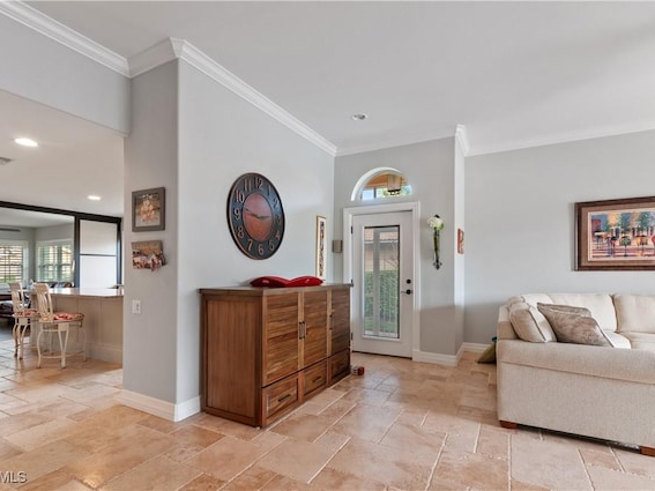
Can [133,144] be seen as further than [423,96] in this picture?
No

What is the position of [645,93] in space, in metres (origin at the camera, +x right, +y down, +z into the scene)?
(3.16, -1.52, 3.72)

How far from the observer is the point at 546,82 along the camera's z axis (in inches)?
137

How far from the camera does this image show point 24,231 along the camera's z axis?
31.9 ft

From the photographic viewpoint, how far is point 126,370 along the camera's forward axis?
3.06 meters

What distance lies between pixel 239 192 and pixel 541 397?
9.66ft

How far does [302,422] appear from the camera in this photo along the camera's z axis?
9.17ft

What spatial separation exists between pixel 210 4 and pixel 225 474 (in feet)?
9.59

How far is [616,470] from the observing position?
2.19m

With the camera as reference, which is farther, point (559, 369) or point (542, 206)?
point (542, 206)

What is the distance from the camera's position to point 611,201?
458 centimetres

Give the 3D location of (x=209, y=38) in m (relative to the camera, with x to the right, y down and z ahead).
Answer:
(-0.90, -1.58, 2.75)

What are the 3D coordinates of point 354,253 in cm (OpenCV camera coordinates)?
(38, 11, 521)

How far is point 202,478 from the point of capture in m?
2.02

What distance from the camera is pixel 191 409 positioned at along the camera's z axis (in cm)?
287

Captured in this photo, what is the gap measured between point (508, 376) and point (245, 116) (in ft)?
10.5

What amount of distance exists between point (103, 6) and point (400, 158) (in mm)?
3585

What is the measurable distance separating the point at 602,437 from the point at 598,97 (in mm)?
3229

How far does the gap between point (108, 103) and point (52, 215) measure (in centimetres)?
636

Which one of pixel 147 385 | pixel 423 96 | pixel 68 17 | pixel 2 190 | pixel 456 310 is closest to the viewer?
pixel 68 17

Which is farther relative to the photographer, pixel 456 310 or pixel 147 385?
pixel 456 310

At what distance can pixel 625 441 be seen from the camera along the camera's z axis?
2414mm

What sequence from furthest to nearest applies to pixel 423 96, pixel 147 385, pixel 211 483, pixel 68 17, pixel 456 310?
pixel 456 310 > pixel 423 96 > pixel 147 385 > pixel 68 17 > pixel 211 483
